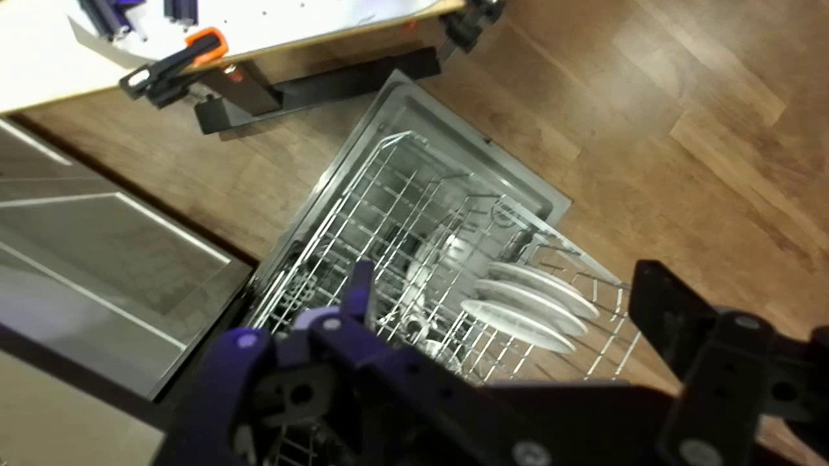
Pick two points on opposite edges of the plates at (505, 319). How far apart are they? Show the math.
Real size ≈ 19.1 cm
Edges: (463, 302), (575, 347)
Apparent size = √((575 - 463)² + (347 - 302)²) = 121 px
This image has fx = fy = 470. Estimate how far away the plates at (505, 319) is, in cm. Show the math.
Distance from the camera = focal length × real size / apparent size = 470 × 19.1 / 121 = 74.2 cm
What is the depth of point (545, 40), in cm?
144.7
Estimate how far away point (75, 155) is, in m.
1.274
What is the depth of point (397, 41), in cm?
135.4
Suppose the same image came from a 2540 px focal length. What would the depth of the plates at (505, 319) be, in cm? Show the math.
Distance from the camera = focal length × real size / apparent size = 2540 × 19.1 / 121 = 400.9 cm
